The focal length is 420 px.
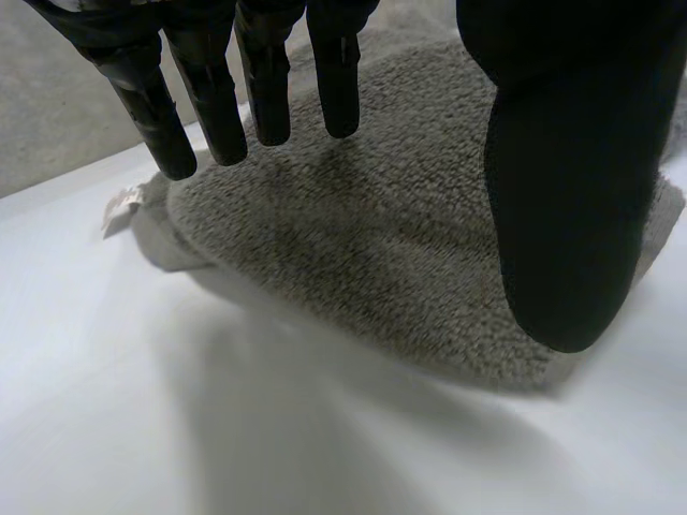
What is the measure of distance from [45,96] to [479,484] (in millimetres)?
695

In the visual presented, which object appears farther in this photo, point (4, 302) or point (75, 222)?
point (75, 222)

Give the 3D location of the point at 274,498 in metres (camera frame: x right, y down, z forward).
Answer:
(-0.038, 0.128, 0.225)

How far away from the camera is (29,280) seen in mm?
415

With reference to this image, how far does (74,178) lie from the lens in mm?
599

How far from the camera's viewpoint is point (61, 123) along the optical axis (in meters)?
0.598

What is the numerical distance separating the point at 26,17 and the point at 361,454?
67.1 cm

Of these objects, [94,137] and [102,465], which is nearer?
[102,465]

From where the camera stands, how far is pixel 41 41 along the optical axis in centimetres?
55.7

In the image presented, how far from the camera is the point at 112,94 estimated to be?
0.621 metres

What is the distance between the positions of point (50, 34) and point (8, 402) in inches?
19.95

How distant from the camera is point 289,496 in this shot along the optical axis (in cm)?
22.4

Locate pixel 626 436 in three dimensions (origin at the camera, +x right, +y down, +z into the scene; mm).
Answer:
(150, 94, 223)

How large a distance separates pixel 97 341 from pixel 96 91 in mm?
446

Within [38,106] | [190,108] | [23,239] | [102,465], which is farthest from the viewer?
[190,108]

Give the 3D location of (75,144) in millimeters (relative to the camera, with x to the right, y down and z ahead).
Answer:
(-397, -173, 616)

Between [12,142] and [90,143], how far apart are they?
93 millimetres

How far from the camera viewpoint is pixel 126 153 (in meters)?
0.644

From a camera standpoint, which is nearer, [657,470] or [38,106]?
[657,470]

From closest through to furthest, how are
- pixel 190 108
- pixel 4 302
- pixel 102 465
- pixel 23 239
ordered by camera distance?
pixel 102 465
pixel 4 302
pixel 23 239
pixel 190 108

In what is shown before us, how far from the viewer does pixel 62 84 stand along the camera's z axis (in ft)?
1.917

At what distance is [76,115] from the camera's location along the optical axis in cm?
60.5

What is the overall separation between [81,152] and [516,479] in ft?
2.258
